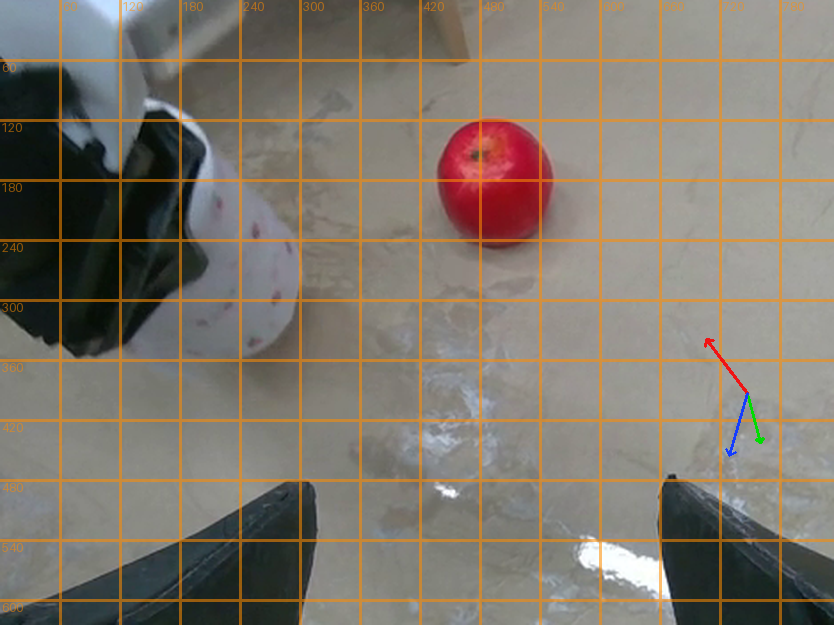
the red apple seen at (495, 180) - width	7.6 centimetres
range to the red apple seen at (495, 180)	43.8 centimetres
